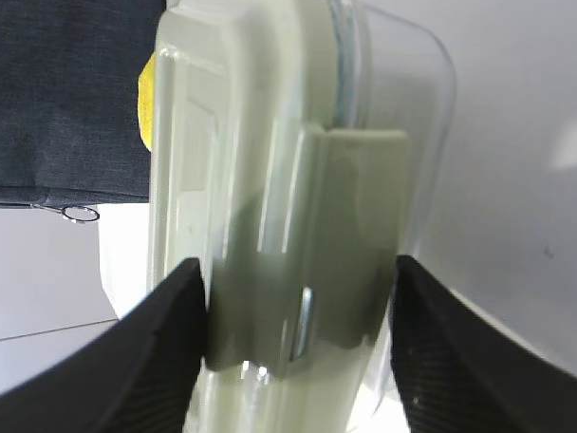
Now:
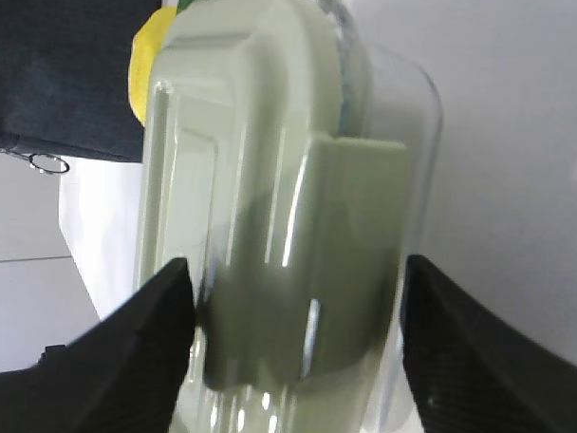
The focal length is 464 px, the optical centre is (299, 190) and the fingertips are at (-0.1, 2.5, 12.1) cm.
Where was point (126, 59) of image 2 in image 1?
[136, 101]
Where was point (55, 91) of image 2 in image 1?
[78, 142]
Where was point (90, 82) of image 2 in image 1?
[109, 129]
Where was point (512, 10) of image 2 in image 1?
out of view
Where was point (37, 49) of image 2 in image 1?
[58, 106]
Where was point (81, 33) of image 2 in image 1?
[96, 87]
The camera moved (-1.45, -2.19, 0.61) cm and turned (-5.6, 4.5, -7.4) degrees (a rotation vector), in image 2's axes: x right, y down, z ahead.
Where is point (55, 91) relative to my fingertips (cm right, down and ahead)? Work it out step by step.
Match in image 1: (78, 142)
Lens distortion: small
Without the rotation = (78, 142) rotated by (5.6, -4.5, 7.4) degrees = (39, 60)
Shift in y = 60 - 91 = -31 px
Pixels from centre = 60 - 190 = -130 px
Depth = (focal length × move down - pixels from centre × move ahead) / shift = (464 × (-2.19) - (-130) × 0.61) / (-31) = (-1016.16 - (-79.3)) / (-31) = -936.86 / (-31) = 30.2 cm
Right of the camera ≈ -15.7 cm
Down from the camera ≈ -6.4 cm
Offset = (right, down, depth) - fingertips = (-15.7, -6.4, 30.2) - (-0.1, 2.5, 12.1) = (-15.6, -8.9, 18.1) cm
Between the fingers? no
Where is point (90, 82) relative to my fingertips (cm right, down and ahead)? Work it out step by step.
Match in image 1: (109, 129)
Lens distortion: small
Without the rotation = (109, 129) rotated by (5.6, -4.5, 7.4) degrees = (74, 51)
Shift in y = 51 - 82 = -31 px
Pixels from centre = 51 - 190 = -139 px
Depth = (focal length × move down - pixels from centre × move ahead) / shift = (464 × (-2.19) - (-139) × 0.61) / (-31) = (-1016.16 - (-84.79)) / (-31) = -931.37 / (-31) = 30.0 cm
Right of the camera = (x - centre x) × depth / focal length = (90 - 299) × 30.0 / 464 = -13.5 cm
Down from the camera = (y - centre y) × depth / focal length = (82 - 190) × 30.0 / 464 = -7.0 cm
Offset = (right, down, depth) - fingertips = (-13.5, -7.0, 30.0) - (-0.1, 2.5, 12.1) = (-13.4, -9.5, 17.9) cm
Between the fingers? no
